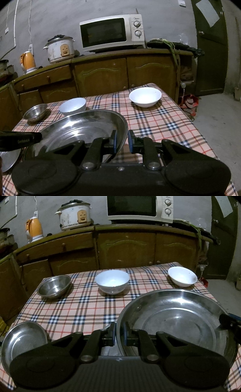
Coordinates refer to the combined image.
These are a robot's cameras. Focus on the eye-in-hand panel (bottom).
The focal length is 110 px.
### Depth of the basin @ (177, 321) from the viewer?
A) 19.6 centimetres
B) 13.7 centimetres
A)

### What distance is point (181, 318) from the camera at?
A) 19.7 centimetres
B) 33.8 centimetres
A)

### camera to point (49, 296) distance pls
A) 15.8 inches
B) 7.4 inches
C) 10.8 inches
A)

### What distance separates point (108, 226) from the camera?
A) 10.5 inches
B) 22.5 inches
B)

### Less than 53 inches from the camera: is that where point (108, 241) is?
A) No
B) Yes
B)

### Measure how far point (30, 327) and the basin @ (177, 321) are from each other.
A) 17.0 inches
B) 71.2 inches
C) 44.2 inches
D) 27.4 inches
A)

